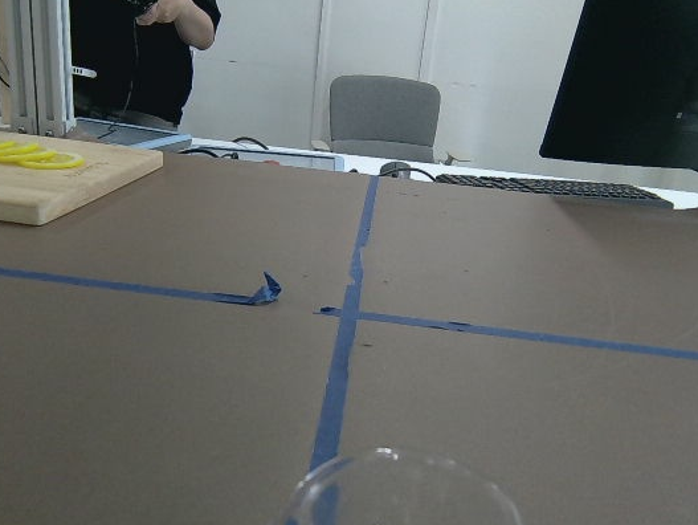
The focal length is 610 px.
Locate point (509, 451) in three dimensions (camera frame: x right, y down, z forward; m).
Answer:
(0.067, 0.079, 0.258)

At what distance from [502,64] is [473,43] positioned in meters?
0.149

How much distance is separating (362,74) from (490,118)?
600 mm

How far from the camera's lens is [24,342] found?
300 millimetres

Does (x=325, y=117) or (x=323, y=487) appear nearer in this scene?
(x=323, y=487)

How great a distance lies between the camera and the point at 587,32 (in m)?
0.718

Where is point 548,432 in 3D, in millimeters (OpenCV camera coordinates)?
(89, 76, 274)

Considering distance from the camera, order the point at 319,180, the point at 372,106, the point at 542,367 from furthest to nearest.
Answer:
the point at 372,106 → the point at 319,180 → the point at 542,367

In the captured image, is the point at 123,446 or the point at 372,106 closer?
the point at 123,446

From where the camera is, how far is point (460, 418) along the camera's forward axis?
0.911 ft

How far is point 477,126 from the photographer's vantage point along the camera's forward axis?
2.596 meters

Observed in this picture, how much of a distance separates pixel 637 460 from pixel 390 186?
471mm

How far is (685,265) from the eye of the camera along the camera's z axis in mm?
528

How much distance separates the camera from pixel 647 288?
0.464 meters

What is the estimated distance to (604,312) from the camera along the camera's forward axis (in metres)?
0.414

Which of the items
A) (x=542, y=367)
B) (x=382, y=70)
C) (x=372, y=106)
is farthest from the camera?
(x=382, y=70)

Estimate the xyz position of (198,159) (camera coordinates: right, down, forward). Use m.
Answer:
(-0.180, -0.123, 0.729)

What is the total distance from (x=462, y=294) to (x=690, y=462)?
178mm

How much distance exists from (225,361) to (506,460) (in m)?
0.139

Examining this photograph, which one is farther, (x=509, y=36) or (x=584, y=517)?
(x=509, y=36)

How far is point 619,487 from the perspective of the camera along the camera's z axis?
0.244 metres

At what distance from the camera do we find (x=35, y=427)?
241 millimetres

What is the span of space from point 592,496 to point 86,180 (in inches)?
18.05
